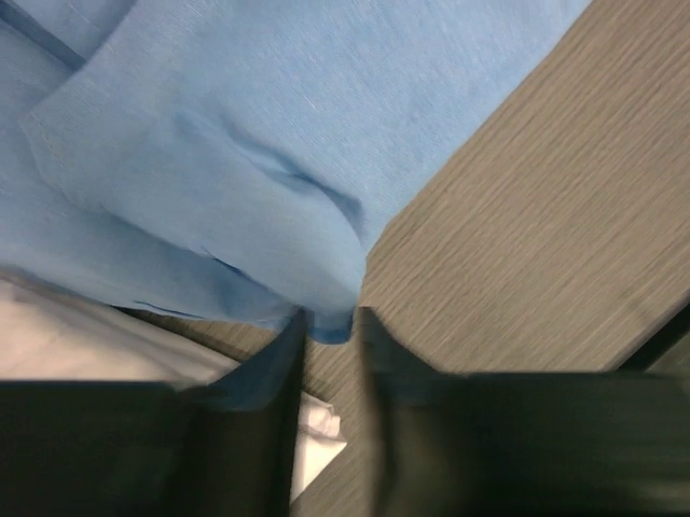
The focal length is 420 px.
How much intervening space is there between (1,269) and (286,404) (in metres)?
0.099

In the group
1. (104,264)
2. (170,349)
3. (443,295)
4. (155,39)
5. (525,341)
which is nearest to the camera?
(155,39)

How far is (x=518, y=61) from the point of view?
0.481 feet

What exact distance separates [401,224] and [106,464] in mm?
151

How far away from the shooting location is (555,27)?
14.6 centimetres

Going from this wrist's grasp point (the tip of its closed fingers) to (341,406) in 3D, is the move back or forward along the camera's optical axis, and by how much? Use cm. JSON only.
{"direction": "forward", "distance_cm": 5.9}

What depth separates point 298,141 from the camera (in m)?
0.133

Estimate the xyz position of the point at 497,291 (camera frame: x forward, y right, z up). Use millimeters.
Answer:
(201, 72, -15)

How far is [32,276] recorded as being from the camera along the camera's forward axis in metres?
0.129

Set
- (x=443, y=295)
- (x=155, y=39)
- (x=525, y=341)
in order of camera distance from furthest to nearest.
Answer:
(x=525, y=341)
(x=443, y=295)
(x=155, y=39)

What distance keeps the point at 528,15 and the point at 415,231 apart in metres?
0.085

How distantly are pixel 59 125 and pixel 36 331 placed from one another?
63 mm

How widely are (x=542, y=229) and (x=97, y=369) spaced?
186 millimetres

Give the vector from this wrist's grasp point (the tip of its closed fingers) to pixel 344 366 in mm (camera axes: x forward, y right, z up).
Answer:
(48, 3, -31)

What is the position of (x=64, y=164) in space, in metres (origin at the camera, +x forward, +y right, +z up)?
(0.116, -0.078, 0.027)

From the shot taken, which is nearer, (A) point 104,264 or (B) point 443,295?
(A) point 104,264

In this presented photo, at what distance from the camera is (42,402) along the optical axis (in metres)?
0.032

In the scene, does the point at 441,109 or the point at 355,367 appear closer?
the point at 441,109

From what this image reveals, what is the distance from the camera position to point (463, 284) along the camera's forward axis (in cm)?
19.4

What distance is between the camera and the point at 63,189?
119mm

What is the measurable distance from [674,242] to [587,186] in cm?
7.4

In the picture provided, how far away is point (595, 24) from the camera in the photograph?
0.509ft

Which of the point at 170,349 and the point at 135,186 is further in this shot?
the point at 170,349

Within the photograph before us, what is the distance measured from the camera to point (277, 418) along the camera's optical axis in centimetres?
8.5

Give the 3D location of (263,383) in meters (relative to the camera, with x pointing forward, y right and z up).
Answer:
(0.081, -0.016, -0.024)

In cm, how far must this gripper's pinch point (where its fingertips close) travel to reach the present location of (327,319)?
0.5

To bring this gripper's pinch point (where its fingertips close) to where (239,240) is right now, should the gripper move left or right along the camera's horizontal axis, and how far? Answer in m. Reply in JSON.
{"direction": "left", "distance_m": 0.030}
